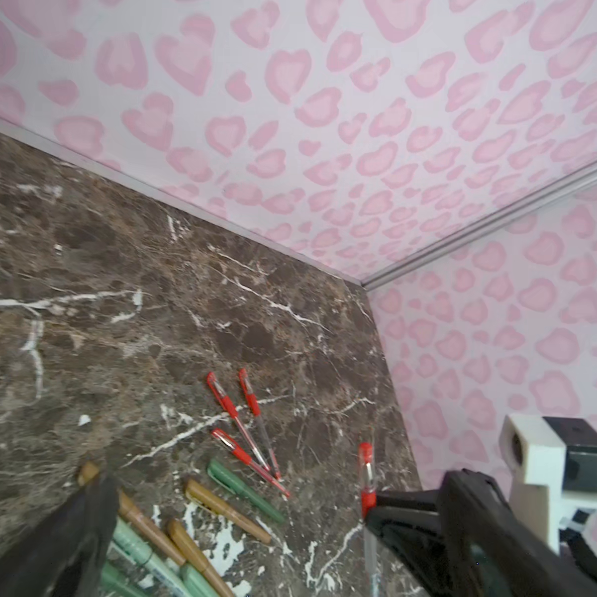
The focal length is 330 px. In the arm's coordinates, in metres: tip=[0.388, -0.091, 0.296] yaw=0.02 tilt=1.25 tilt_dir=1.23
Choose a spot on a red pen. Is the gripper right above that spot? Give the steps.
Red pen: at (218, 432)
Going straight down, the gripper lands at: (5, 531)
Gap right in the image ≈ 0.183 m
Gap up in the image ≈ 0.103 m
Image right, in the arm's axes = (cos(yaw), sin(yaw)) = (cos(0.02), sin(0.02)) = (1.000, 0.020)
Image up, in the arm's axes = (-sin(yaw), cos(yaw)) = (-0.020, 1.000)
Move = gap right · image right + gap up · image up = 0.183 · (1.000, 0.020) + 0.103 · (-0.020, 1.000) = (0.181, 0.107) m
Target = tip + move = (0.388, -0.091) + (0.181, 0.107) = (0.569, 0.016) m
Length of the move = √(0.181² + 0.107²) = 0.210 m
Lined up (within 0.02 m)? 0.210 ≥ 0.02, so no
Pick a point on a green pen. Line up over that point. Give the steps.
Green pen: at (218, 471)
Going straight down, the gripper lands at: (5, 531)
Gap right in the image ≈ 0.187 m
Gap up in the image ≈ 0.061 m
Image right, in the arm's axes = (cos(yaw), sin(yaw)) = (cos(0.02), sin(0.02)) = (1.000, 0.020)
Image up, in the arm's axes = (-sin(yaw), cos(yaw)) = (-0.020, 1.000)
Move = gap right · image right + gap up · image up = 0.187 · (1.000, 0.020) + 0.061 · (-0.020, 1.000) = (0.186, 0.065) m
Target = tip + move = (0.388, -0.091) + (0.186, 0.065) = (0.574, -0.026) m
Length of the move = √(0.186² + 0.065²) = 0.197 m
Lined up before the move (within 0.02 m)? 0.197 ≥ 0.02, so no
